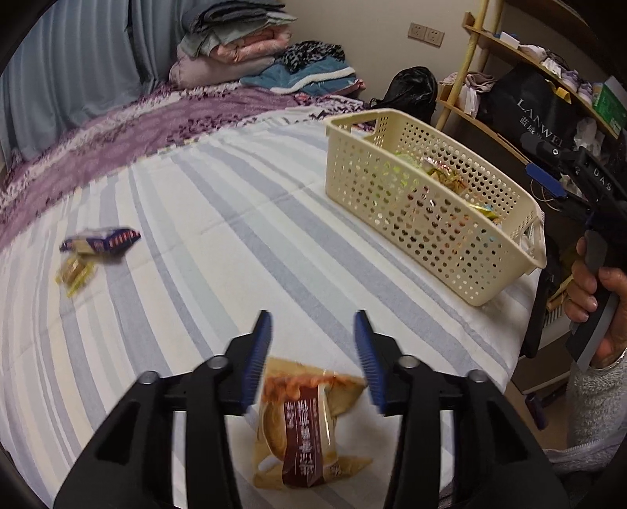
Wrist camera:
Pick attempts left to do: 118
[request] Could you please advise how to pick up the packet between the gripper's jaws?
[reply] Please close the jaws gently around it so that the wrapper and its contents aren't crushed.
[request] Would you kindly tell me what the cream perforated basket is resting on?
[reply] The basket is resting on the striped sheet covering the bed.
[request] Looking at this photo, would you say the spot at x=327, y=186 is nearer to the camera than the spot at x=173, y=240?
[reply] No
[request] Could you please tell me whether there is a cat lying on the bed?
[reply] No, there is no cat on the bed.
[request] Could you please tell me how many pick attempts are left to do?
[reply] There are 118 pick attempts left to do.
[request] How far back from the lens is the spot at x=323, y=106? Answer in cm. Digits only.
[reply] 84.0
